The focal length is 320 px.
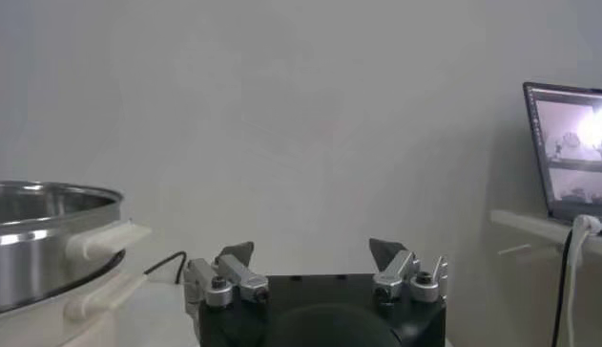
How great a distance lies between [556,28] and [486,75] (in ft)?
0.561

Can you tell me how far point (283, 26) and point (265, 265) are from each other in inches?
19.51

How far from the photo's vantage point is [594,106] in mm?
568

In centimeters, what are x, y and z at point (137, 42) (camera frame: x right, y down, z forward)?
(-34.2, -27.3, 66.2)

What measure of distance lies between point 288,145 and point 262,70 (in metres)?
0.165

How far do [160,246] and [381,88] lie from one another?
57.8 cm

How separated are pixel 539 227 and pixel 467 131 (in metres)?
0.248

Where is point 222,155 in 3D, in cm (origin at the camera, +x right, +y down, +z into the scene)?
(-16.8, -3.9, 68.1)

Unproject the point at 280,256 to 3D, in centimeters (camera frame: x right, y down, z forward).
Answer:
(-4.3, 17.7, 66.7)

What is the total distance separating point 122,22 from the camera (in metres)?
0.659

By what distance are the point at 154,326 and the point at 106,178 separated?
35.6 cm

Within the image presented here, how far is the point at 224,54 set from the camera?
66.1 cm

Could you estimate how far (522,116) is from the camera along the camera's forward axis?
64.4 centimetres

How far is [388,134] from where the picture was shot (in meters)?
0.649

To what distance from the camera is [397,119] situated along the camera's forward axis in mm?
646

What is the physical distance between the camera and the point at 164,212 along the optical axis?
0.681 m

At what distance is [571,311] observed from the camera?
397mm

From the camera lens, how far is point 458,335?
26.18 inches
